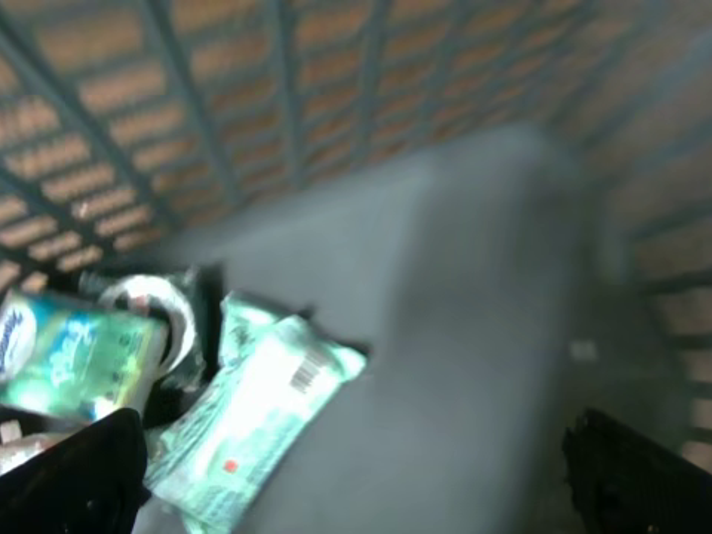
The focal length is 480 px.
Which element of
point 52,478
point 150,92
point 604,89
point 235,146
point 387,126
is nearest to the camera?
point 52,478

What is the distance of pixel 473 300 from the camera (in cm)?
29.1

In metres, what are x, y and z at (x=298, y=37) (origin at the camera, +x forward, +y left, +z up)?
(0.165, 0.020, 0.079)

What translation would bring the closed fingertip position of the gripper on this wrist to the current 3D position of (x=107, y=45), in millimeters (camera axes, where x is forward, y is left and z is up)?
(41, 69, 97)

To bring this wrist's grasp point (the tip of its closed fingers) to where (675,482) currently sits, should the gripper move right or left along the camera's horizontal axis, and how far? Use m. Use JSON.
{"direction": "right", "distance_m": 0.045}

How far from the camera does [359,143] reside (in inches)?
10.10

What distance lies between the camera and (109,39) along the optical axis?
0.134 metres

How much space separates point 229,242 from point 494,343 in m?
0.168

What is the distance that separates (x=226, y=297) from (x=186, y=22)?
6.58 inches

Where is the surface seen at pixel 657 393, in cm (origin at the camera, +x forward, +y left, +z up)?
(28.4, -17.9, -7.5)

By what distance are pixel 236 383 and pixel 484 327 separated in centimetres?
14.6

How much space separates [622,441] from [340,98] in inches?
6.87

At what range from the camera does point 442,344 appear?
28.4 centimetres

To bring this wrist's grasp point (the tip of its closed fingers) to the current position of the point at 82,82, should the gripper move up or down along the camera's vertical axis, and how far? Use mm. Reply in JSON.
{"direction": "up", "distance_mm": 90}

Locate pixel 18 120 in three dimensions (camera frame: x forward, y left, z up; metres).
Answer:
(0.151, 0.107, 0.046)

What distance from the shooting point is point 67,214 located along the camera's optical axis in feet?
0.692

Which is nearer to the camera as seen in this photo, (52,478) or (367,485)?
(52,478)

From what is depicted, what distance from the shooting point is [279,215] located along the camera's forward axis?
0.944 ft

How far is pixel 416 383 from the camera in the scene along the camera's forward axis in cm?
27.9

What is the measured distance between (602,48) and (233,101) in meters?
0.192

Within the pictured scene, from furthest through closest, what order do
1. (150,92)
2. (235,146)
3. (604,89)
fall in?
1. (604,89)
2. (235,146)
3. (150,92)

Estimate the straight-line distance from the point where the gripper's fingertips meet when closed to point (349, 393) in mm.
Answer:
184

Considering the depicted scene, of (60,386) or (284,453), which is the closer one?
(60,386)

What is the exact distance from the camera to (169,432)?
9.56 inches

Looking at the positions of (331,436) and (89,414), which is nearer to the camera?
(89,414)

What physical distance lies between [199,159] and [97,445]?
154 mm

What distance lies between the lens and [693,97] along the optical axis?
0.773ft
